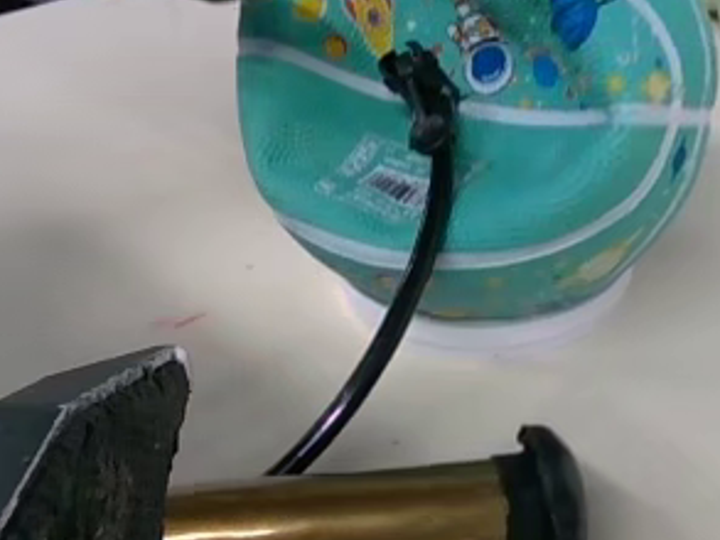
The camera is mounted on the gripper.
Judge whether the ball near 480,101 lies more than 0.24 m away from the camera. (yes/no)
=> yes
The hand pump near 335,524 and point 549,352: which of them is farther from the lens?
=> point 549,352
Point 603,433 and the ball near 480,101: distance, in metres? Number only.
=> 0.111
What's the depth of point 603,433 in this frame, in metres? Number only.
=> 0.299
